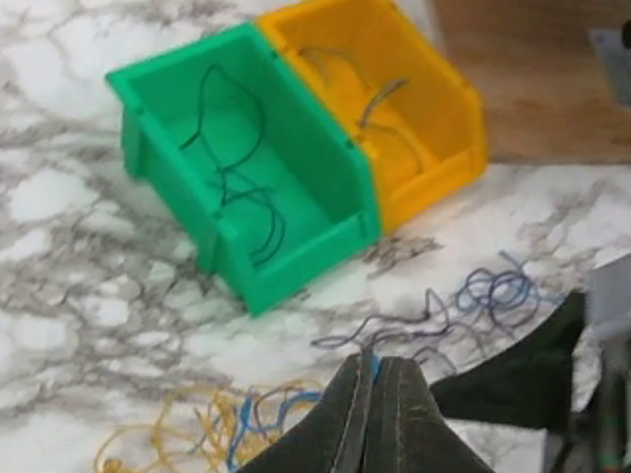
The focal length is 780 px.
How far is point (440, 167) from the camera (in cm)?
60.7
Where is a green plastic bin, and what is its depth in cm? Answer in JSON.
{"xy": [242, 151], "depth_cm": 60.1}
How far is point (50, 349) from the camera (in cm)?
49.2
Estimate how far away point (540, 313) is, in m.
0.635
